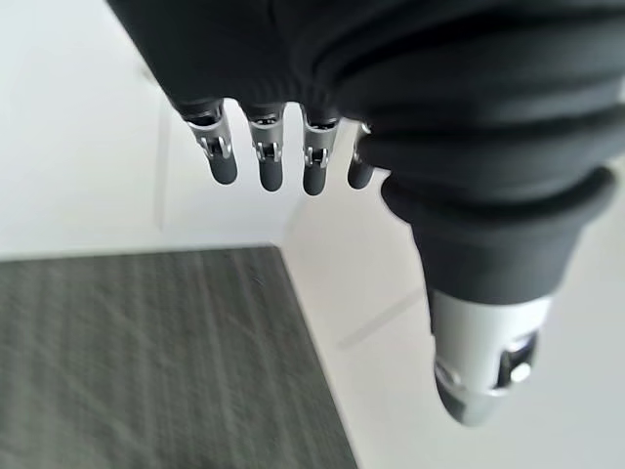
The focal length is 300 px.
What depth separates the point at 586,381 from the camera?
1.088ft

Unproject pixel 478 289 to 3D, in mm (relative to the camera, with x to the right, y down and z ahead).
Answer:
(32, 7, 61)

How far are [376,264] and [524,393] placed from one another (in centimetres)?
30.7

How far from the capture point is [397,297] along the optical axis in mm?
563

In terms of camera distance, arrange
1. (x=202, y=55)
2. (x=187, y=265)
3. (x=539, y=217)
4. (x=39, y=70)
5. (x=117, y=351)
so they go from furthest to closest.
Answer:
(x=187, y=265) → (x=117, y=351) → (x=39, y=70) → (x=202, y=55) → (x=539, y=217)

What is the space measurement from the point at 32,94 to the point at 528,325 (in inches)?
25.79

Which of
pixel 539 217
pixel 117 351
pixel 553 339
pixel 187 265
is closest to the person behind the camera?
pixel 539 217

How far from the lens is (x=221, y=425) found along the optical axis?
0.60m

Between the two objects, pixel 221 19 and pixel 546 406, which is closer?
pixel 221 19

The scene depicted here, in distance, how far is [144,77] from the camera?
484mm

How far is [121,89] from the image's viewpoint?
1.600ft

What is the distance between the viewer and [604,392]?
0.32 m

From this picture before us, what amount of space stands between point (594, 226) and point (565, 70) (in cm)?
38.1

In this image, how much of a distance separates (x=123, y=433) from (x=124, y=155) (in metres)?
0.51

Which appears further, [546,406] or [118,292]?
[118,292]

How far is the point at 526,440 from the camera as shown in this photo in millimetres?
387

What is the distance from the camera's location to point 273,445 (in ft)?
2.02

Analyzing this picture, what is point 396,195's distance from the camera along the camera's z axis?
0.07 m

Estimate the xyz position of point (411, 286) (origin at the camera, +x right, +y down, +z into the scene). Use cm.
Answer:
(16.7, 6.1, 53.5)

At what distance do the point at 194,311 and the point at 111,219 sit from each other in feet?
0.96

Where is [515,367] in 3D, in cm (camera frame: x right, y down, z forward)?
(4.9, 2.9, 7.6)

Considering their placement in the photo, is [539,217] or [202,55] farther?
[202,55]

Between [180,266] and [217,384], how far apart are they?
293 millimetres
